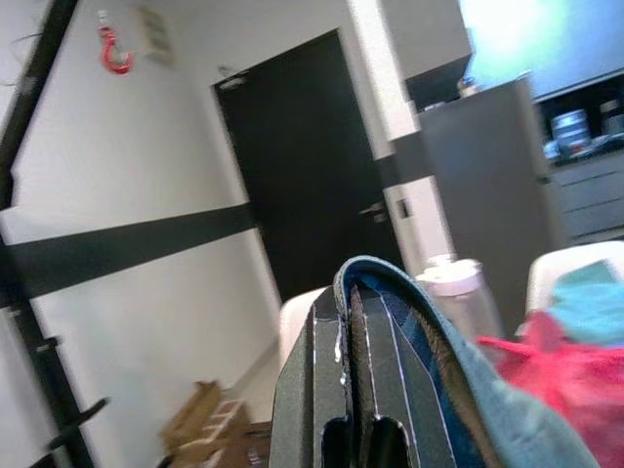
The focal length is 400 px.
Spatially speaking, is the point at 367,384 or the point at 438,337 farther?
the point at 438,337

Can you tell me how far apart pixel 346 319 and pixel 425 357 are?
0.122ft

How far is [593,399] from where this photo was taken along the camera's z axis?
377mm

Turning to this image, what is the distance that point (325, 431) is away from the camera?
0.063m

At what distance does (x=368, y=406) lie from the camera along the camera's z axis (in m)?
0.066

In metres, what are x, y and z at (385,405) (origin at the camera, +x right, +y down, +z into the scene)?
(0.012, 0.028, 0.064)

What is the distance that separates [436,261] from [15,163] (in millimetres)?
1006

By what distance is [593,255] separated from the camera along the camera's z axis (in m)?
0.999

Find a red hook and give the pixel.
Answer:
(114,49)

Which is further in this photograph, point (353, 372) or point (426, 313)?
point (426, 313)

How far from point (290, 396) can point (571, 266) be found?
1.149 m

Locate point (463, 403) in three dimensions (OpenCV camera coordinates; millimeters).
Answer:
(37, 41, 96)

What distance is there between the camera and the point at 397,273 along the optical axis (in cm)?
10.9

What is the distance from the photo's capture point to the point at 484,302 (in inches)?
19.17

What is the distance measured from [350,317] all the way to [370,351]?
0.040ft

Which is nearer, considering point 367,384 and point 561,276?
point 367,384

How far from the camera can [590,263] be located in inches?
38.64

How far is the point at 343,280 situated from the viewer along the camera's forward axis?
95mm
